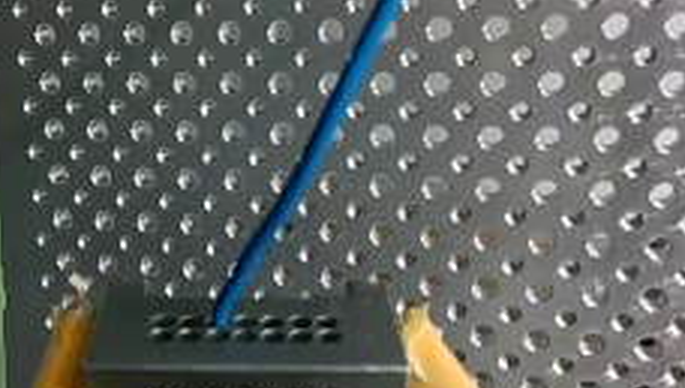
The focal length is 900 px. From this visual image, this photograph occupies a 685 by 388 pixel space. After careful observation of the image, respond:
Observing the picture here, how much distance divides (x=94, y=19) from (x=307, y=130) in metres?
0.099

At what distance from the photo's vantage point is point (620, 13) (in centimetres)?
33.1

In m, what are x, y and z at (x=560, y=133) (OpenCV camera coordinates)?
(0.079, -0.022, 0.345)

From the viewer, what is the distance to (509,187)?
353 millimetres

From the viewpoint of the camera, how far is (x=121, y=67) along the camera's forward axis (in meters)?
0.365

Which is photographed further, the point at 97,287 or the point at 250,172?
the point at 97,287

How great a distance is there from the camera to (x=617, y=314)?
0.359 metres

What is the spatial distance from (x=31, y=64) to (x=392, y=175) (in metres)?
0.158

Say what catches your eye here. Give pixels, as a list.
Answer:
- connector (247, 338)

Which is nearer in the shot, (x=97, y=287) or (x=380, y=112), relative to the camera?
(x=380, y=112)

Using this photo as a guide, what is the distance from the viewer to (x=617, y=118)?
0.340 meters

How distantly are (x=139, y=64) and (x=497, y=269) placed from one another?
16.4cm

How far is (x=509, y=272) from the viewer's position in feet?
1.187

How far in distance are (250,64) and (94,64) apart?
67 millimetres

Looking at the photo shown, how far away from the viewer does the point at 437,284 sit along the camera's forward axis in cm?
37.0

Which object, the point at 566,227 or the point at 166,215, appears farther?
the point at 166,215

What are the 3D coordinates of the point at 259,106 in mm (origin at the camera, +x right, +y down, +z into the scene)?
(-33, -35, 364)

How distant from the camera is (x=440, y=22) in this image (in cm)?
34.2
